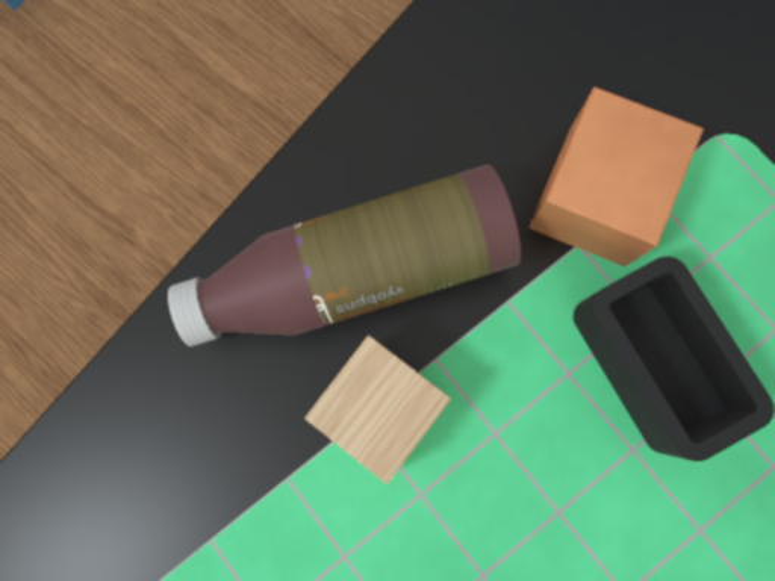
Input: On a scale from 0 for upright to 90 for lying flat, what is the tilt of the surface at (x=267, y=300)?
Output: roughly 59°
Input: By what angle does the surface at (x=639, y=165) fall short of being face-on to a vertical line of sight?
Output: roughly 0°
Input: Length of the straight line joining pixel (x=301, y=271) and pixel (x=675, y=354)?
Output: roughly 18.1 cm
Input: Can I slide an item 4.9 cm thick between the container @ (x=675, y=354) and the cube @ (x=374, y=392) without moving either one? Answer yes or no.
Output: yes
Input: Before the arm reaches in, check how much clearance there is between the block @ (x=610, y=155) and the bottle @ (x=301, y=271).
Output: roughly 1.6 cm
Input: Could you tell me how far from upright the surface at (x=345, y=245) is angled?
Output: roughly 85°
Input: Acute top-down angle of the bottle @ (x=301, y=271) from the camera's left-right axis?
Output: roughly 17°
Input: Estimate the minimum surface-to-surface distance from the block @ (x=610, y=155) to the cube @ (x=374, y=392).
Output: roughly 9.4 cm
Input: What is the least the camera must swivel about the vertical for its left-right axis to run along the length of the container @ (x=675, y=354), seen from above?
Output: roughly 62°
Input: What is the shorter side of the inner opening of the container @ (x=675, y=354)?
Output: roughly 3.2 cm
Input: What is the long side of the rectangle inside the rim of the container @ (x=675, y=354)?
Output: roughly 6.9 cm
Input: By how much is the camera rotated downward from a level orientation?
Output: roughly 80°
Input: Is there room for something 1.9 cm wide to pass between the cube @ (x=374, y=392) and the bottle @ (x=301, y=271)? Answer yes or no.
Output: no
